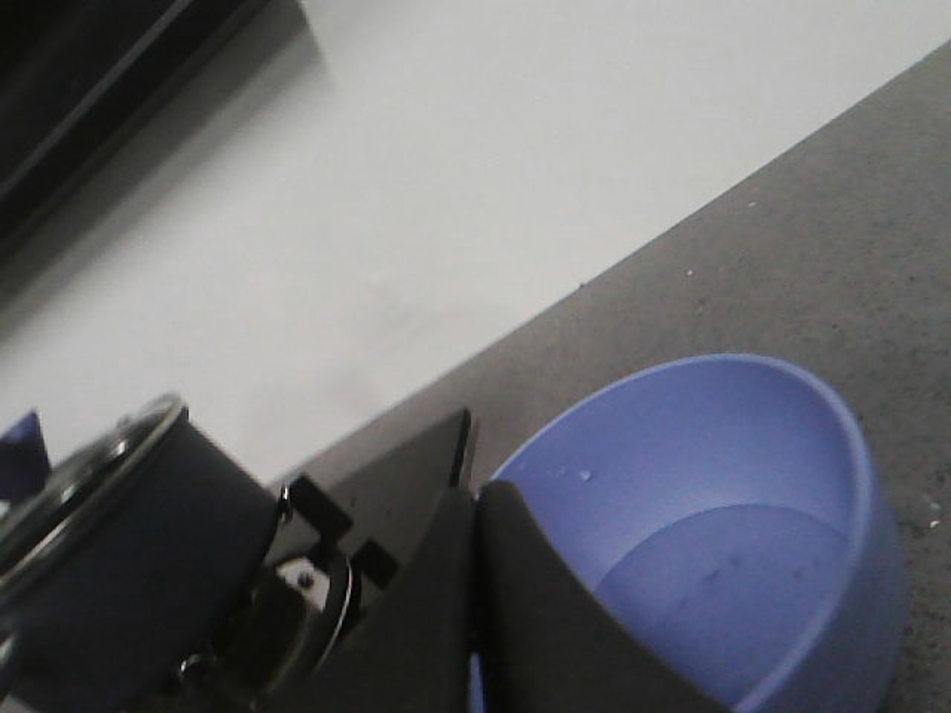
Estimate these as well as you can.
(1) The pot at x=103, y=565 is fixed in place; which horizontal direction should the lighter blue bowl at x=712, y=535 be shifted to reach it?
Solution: left
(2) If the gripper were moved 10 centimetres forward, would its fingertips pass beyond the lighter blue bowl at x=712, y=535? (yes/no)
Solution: No
